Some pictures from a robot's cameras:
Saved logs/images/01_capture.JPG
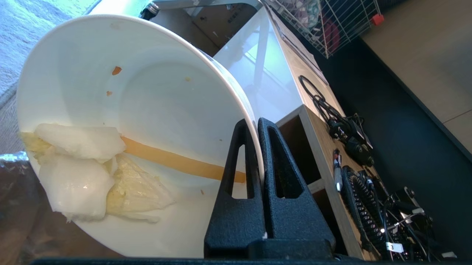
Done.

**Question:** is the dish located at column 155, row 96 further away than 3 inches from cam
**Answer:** yes

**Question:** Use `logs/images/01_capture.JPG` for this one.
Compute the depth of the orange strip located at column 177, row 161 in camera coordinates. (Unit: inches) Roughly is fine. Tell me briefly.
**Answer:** 6 inches or so.

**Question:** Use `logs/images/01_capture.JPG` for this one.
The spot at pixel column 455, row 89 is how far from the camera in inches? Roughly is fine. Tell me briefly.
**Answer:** It's about 27 inches away.

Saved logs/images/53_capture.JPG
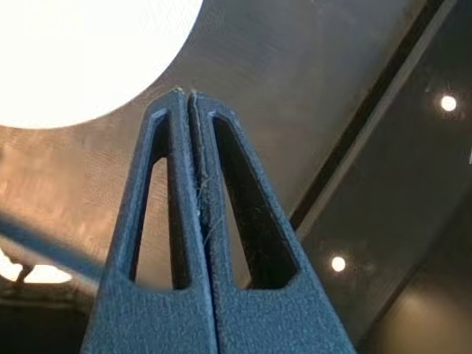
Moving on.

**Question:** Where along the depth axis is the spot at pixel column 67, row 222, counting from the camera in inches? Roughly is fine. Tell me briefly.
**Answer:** Roughly 11 inches.

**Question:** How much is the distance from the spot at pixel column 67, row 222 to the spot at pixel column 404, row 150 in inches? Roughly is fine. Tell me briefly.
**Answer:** About 6 inches, straight-line.

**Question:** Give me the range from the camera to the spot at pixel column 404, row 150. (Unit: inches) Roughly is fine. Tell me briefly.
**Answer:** 11 inches or so.

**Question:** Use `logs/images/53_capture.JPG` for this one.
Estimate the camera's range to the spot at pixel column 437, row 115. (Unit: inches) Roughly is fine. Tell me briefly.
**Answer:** Approximately 11 inches.

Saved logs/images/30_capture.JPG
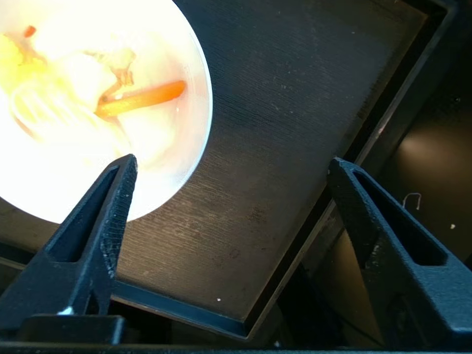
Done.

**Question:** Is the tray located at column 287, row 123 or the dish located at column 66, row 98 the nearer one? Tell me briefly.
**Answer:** The closer one is the dish.

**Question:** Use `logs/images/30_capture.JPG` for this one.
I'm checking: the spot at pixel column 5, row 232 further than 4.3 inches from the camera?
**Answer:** yes

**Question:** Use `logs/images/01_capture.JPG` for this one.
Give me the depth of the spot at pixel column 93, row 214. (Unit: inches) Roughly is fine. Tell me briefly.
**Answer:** Estimated at 5 inches.

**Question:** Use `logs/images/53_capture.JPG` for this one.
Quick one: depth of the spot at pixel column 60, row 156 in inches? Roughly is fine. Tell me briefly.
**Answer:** That's 10 inches.

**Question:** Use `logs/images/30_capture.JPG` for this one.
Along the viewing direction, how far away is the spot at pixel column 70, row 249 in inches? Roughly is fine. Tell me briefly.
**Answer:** 3 inches.

